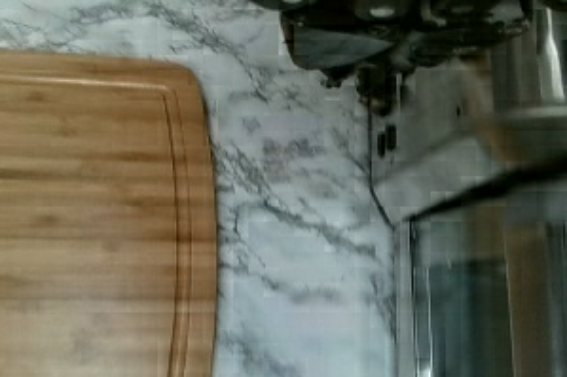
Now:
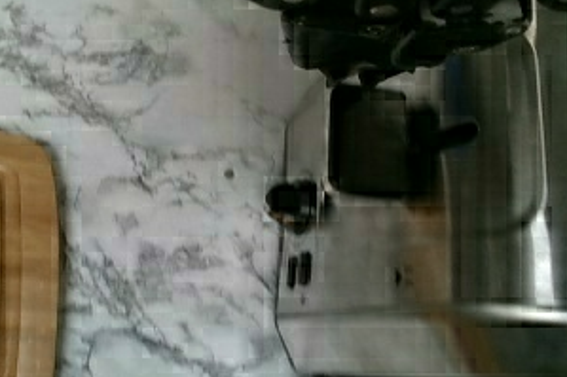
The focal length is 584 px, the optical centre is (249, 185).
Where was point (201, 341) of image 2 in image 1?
[315, 210]
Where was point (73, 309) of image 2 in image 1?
[221, 189]
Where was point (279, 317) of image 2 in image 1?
[374, 185]
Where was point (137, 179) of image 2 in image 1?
[255, 91]
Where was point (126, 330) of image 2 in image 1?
[259, 203]
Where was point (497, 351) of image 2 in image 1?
[526, 141]
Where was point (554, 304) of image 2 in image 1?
[564, 98]
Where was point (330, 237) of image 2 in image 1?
[409, 107]
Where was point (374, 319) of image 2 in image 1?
[444, 147]
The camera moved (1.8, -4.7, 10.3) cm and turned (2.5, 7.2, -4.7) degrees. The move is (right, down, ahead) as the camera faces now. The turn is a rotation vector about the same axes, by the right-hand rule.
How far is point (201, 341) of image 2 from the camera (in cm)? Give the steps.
Same point in image 1: (315, 210)
Lens distortion: small
Without the rotation = (315, 210) rotated by (-2.5, -7.2, 4.7) degrees = (238, 238)
Disparity in y = 238 - 341 = -103 px
Pixels from centre = 238 - 185 = 53 px
Depth = (focal length * move down - pixels from centre * move ahead) / disparity = (584 * (-4.7) - 53 * 10.3) / (-103) = (-2744.8 - 545.9) / (-103) = -3290.7 / (-103) = 31.9 cm
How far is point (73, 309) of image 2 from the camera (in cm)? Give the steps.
Same point in image 1: (221, 189)
Lens distortion: small
Without the rotation = (221, 189) rotated by (-2.5, -7.2, 4.7) degrees = (145, 209)
Disparity in y = 209 - 309 = -100 px
Pixels from centre = 209 - 185 = 24 px
Depth = (focal length * move down - pixels from centre * move ahead) / disparity = (584 * (-4.7) - 24 * 10.3) / (-100) = (-2744.8 - 247.2) / (-100) = -2992 / (-100) = 29.9 cm
